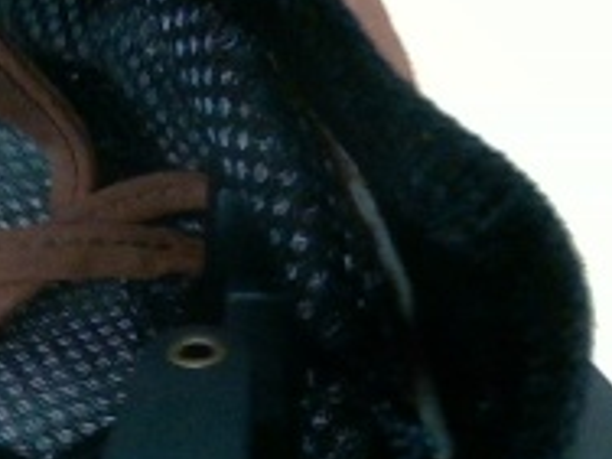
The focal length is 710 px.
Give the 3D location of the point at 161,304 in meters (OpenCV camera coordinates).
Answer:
(-0.025, 0.013, 0.121)

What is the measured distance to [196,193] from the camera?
118 millimetres

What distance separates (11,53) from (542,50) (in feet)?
0.421

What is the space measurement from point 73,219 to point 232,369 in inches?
2.35

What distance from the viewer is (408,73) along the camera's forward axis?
160 mm

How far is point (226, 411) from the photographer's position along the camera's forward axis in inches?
2.58

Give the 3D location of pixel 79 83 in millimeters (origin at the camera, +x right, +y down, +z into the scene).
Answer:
(-40, -26, 121)

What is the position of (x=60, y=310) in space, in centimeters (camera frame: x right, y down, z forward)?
(-4.3, 1.4, 12.0)

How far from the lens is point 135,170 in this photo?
12.3 cm

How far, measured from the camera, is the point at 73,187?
122 millimetres

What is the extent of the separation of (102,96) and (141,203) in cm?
2.0

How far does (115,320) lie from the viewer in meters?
0.120

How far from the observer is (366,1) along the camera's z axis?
15.9 cm

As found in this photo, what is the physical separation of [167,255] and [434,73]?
0.080 meters

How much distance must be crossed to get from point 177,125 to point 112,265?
26 mm

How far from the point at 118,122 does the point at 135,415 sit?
0.227 ft

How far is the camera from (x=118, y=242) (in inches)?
4.67

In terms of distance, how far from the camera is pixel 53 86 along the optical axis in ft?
0.397
